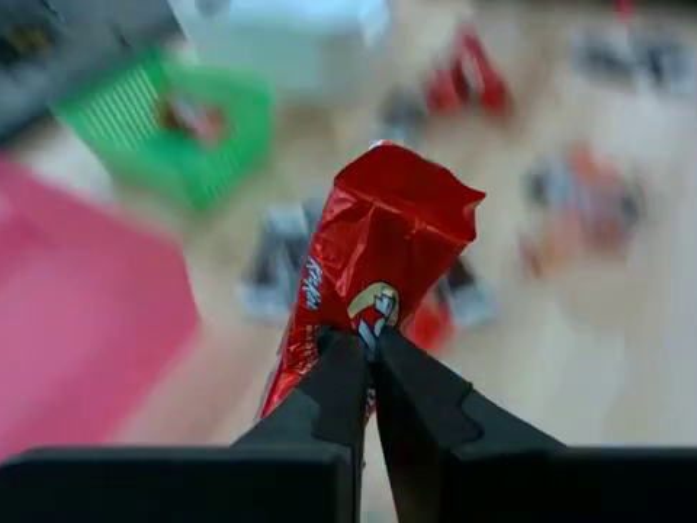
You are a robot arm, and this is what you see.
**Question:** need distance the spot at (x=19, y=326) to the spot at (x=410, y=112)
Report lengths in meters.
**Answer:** 0.357 m.

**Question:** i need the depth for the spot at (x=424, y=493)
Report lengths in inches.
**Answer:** 2.7 in.

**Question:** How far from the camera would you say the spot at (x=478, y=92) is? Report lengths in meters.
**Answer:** 0.427 m.

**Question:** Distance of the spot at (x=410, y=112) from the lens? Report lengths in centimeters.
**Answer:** 43.4 cm.

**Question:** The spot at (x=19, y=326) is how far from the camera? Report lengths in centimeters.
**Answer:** 30.8 cm.

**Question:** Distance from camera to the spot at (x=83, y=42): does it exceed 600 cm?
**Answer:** No.

